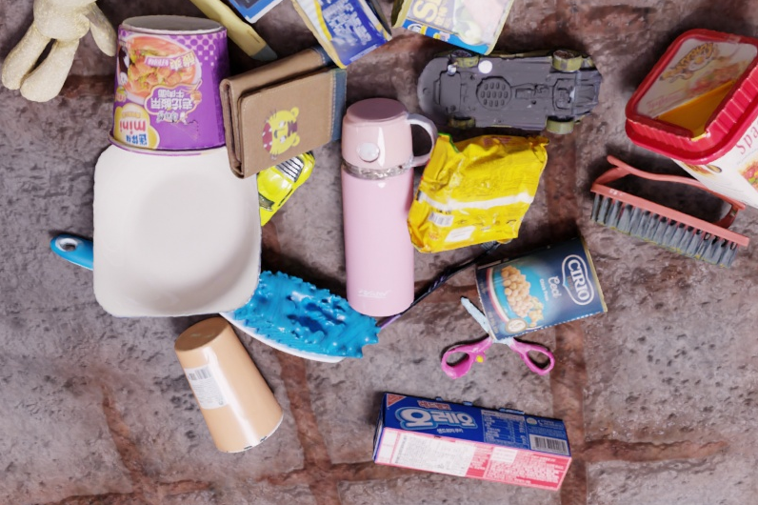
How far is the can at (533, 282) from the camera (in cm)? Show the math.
Opposite edges: (481, 305), (596, 273)
True span across the view ≈ 11.4 cm
Apparent span = √((596 - 481)² + (305 - 273)²) = 119 px
Focal length ≈ 870 px
Depth = focal length × true span / apparent span = 870 × 11.4 / 119 = 83.3 cm
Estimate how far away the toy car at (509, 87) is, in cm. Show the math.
Opposite edges: (417, 92), (599, 92)
True span across the view ≈ 15.6 cm
Apparent span = 599 - 417 = 182 px
Depth = focal length × true span / apparent span = 870 × 15.6 / 182 = 74.6 cm
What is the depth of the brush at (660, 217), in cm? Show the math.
Opposite edges: (593, 183), (749, 240)
True span across the view ≈ 15.2 cm
Apparent span = √((749 - 593)² + (240 - 183)²) = 166 px
Depth = focal length × true span / apparent span = 870 × 15.2 / 166 = 79.7 cm
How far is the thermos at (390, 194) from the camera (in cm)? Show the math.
Opposite edges: (390, 98), (375, 316)
True span across the view ≈ 19.8 cm
Apparent span = √((390 - 375)² + (316 - 98)²) = 219 px
Depth = focal length × true span / apparent span = 870 × 19.8 / 219 = 78.7 cm
